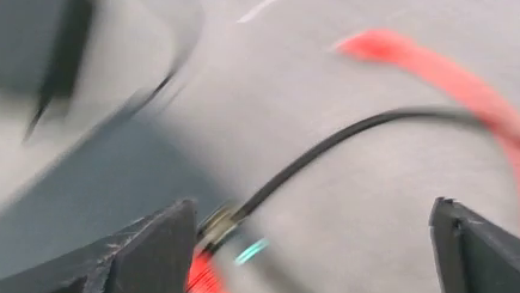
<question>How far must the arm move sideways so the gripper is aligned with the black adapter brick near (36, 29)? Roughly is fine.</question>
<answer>Left 20 cm.</answer>
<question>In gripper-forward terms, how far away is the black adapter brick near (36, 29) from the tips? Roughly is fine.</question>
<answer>19 cm.</answer>
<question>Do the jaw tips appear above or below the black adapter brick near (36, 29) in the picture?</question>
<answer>Below.</answer>
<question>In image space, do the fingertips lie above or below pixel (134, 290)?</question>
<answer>Above.</answer>
